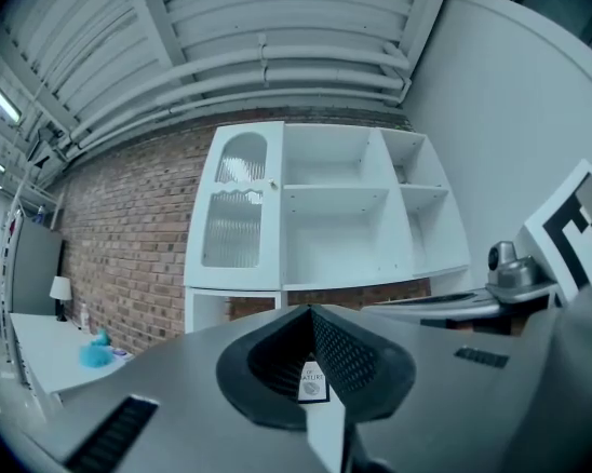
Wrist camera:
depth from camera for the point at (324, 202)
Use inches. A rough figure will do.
Around 25 inches
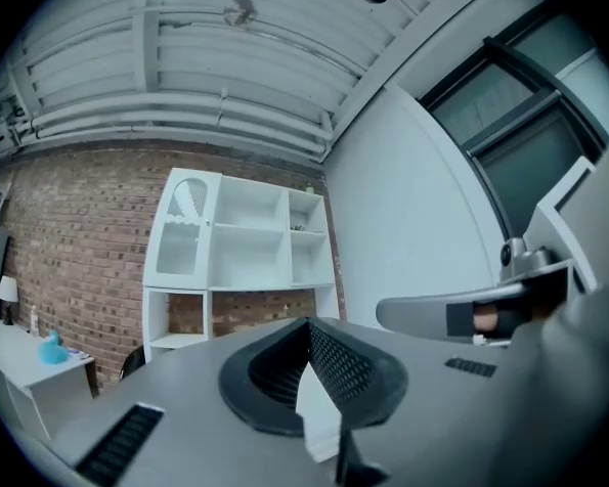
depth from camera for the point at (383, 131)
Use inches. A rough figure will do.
Around 37 inches
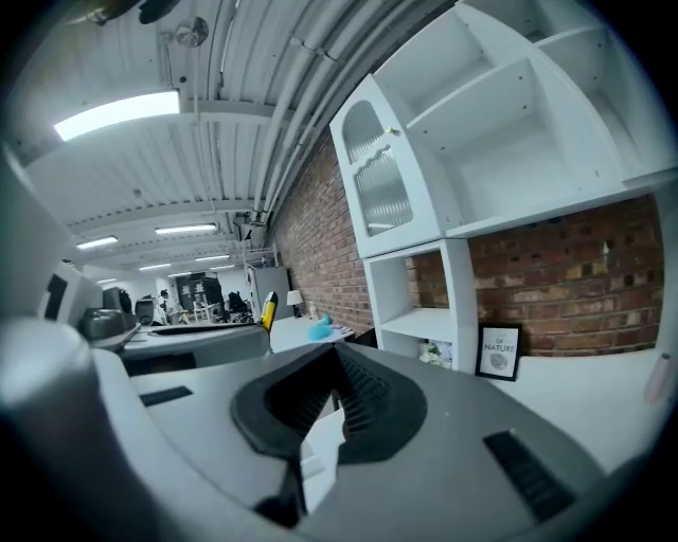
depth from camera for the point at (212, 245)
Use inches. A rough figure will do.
Around 137 inches
